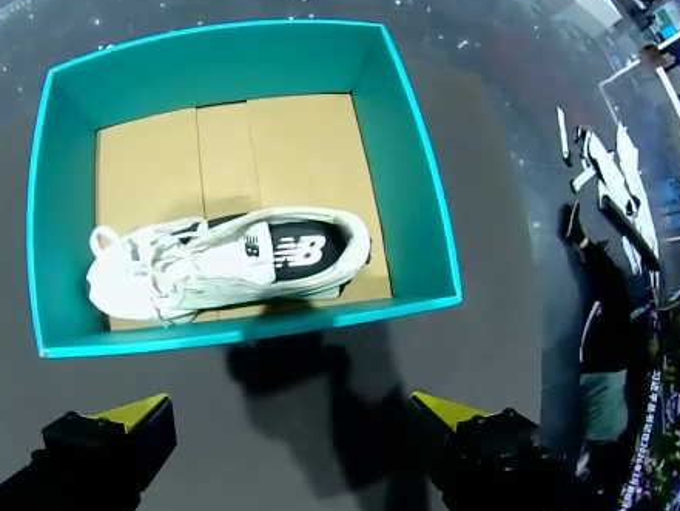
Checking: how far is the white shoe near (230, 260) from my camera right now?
~26.3 cm.

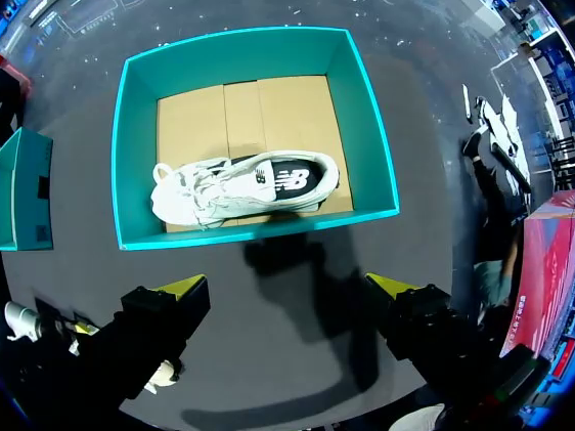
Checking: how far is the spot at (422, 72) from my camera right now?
~47.8 cm.

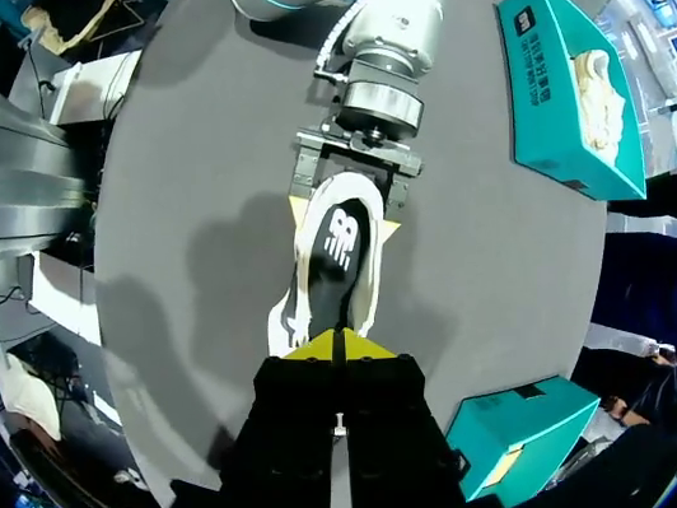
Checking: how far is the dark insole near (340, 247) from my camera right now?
~28.3 cm.

